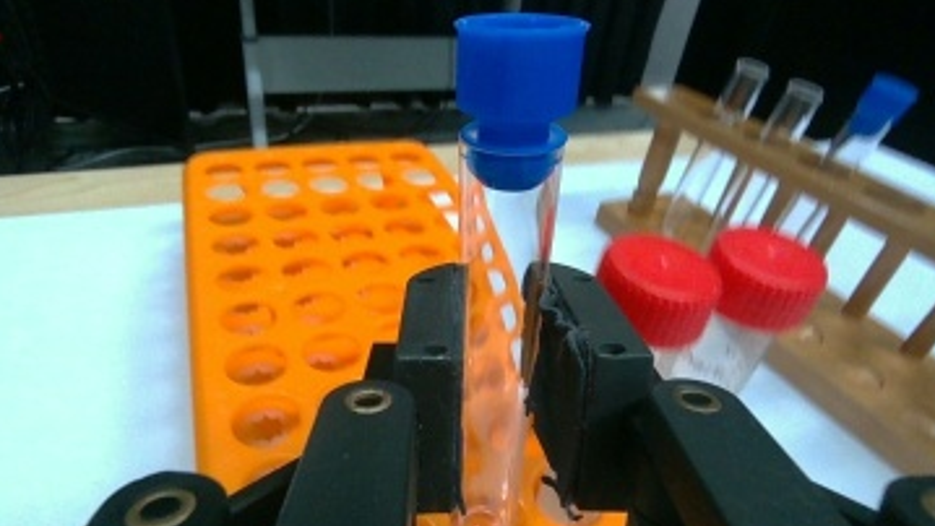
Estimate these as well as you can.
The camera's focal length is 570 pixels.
- What's the camera's distance to the blue cap at [889, 97] in inches? Answer in JSON.
- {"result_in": 8.5}
- Which of the orange plastic tray and the blue-capped tube at [519, 50] is the camera farther from? Answer in JSON.
- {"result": "orange plastic tray"}
- Judging from the image, how far is the orange plastic tray at [321, 222] from the blue cap at [889, 97] in inches? Answer in JSON.
- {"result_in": 9.0}
- Let me check the distance from the blue-capped tube at [519, 50] to the wooden rack at [907, 404]. (Unit: inches) Answer in JSON.
- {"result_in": 10.3}
- Quick one: depth of the wooden rack in inches? Answer in JSON.
- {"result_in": 9.1}
